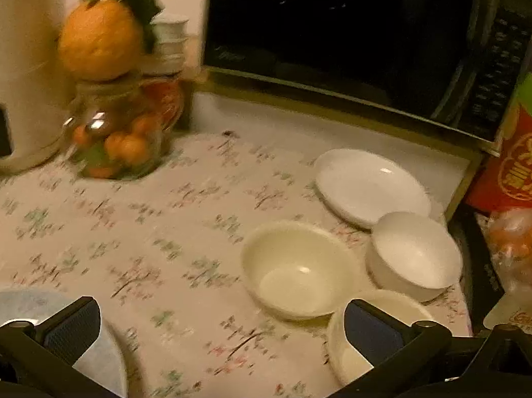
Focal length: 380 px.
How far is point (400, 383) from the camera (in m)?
0.06
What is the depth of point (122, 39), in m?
0.36
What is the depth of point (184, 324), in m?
0.32
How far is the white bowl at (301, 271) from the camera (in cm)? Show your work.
True size ≈ 11.0 cm
Edges: (242, 270), (359, 270)
Apparent size = 359 - 242 = 117 px
Distance = focal length · true size / apparent size = 380 · 11.0 / 117 = 35.7 cm
